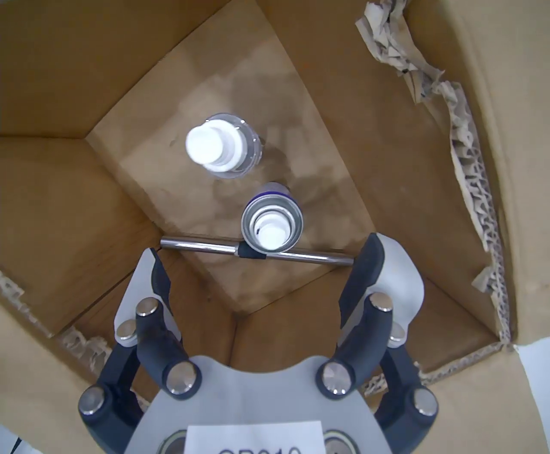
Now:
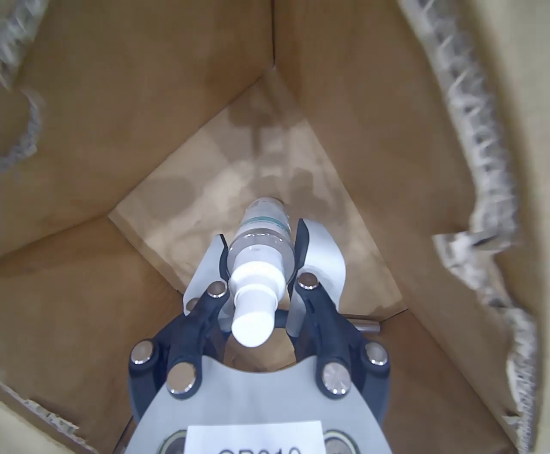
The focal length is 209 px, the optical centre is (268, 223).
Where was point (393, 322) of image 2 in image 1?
hidden
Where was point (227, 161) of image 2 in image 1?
[202, 77]
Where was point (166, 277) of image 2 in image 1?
[142, 204]
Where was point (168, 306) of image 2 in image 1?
[142, 231]
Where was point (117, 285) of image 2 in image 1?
[88, 196]
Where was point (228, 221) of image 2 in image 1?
hidden
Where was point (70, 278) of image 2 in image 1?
[39, 175]
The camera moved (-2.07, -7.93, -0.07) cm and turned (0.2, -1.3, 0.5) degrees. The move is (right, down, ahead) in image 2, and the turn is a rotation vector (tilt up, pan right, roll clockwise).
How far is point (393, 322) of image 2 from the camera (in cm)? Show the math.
In image 1: hidden, so can't triangulate
Estimated depth ≈ 22.8 cm
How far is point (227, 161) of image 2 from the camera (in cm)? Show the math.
In image 1: (202, 77)
Lens distortion: too large to triangulate
Estimated depth ≈ 19.1 cm
